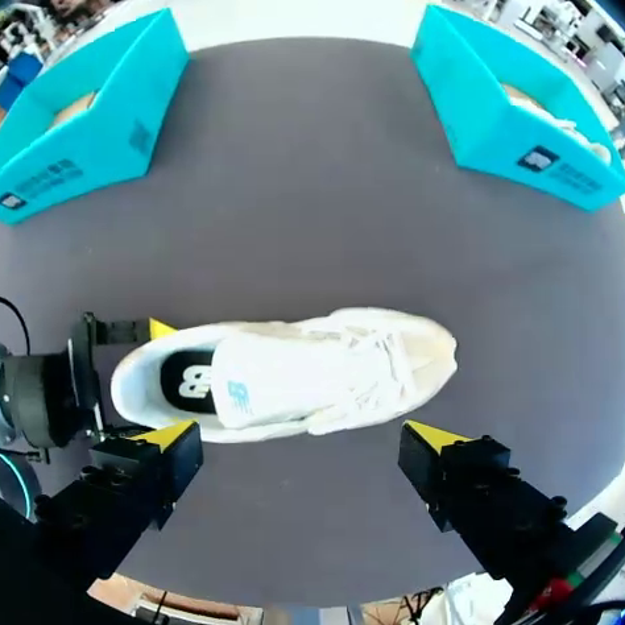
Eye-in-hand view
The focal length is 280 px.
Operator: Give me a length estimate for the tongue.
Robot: 9.3 cm
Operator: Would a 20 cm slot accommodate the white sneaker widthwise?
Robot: Yes
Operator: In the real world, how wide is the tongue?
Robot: 6.3 cm
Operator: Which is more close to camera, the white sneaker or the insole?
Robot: The white sneaker
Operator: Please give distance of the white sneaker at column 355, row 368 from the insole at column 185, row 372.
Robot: 14.8 cm
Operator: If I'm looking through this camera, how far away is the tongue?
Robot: 18.3 cm
